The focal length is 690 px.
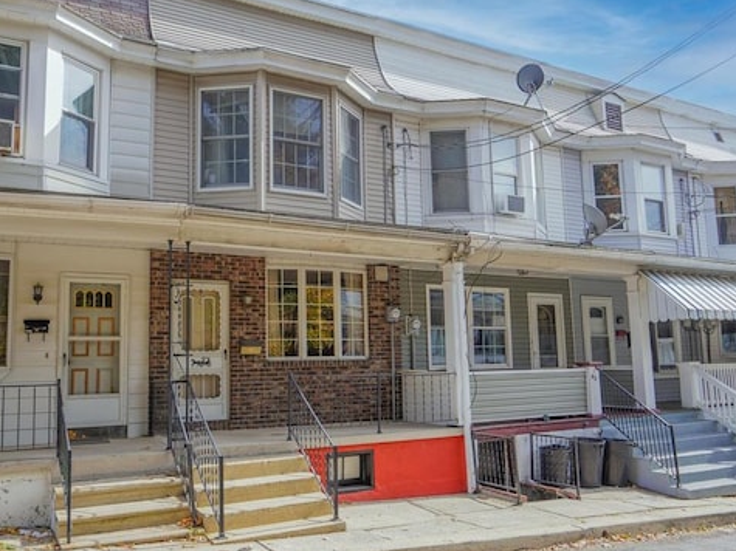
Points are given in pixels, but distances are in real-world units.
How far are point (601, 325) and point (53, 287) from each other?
11.4 meters

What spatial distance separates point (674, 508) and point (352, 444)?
168 inches

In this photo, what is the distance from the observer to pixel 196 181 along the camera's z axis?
33.9 ft

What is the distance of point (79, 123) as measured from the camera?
9.34m

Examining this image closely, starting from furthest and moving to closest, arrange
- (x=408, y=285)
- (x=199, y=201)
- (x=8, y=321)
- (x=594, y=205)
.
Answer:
(x=594, y=205), (x=408, y=285), (x=199, y=201), (x=8, y=321)

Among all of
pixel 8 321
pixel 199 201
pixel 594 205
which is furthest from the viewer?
pixel 594 205

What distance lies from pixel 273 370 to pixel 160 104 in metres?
4.41

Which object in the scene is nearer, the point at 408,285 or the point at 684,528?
the point at 684,528

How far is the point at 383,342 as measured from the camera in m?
11.7

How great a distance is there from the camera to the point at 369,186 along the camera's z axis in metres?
12.3

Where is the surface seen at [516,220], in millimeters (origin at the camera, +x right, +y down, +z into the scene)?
(2822, -1052, 13427)

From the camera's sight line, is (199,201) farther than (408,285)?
No

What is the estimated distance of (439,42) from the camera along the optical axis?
1453cm

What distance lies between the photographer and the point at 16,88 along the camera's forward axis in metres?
8.61

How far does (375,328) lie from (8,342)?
564 centimetres

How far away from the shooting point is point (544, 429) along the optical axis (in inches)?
436

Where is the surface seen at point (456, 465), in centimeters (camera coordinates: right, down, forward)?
(126, 272, 1010)

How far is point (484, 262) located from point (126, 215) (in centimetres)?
574

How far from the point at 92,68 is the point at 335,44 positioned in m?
4.85

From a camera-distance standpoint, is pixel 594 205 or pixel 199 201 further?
pixel 594 205

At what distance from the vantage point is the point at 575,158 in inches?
612

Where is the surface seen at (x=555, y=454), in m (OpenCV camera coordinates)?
(2.76, 2.64, 10.51)

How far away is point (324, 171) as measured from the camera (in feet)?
36.5
